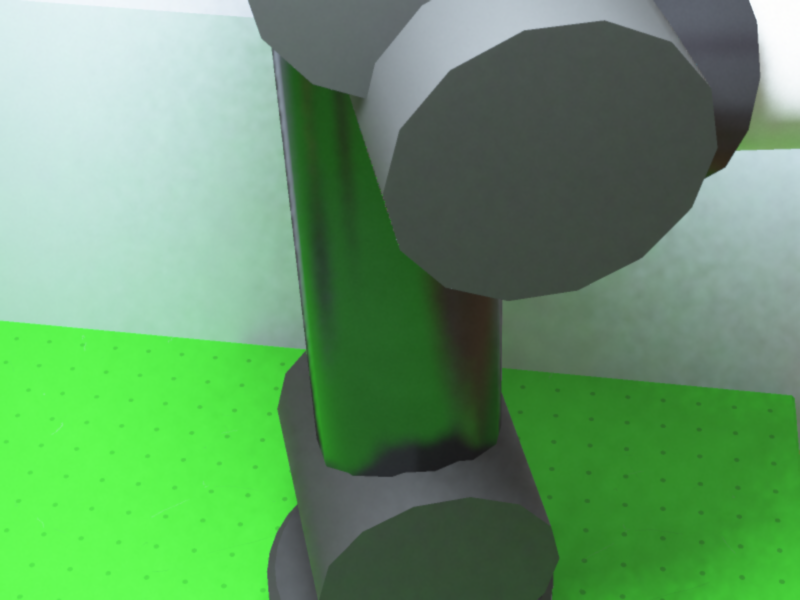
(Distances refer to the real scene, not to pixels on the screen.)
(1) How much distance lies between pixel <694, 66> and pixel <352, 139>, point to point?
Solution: ~11.5 cm
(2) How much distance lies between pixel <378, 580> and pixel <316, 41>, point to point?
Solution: ~25.9 cm
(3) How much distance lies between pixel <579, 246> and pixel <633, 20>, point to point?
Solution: ~7.7 cm
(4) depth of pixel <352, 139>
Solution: ~48.9 cm
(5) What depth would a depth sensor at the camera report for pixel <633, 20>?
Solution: ~42.0 cm
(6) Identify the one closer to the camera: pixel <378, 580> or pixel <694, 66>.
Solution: Pixel <694, 66>
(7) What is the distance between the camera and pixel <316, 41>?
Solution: ~43.5 cm
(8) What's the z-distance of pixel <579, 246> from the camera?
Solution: ~46.5 cm
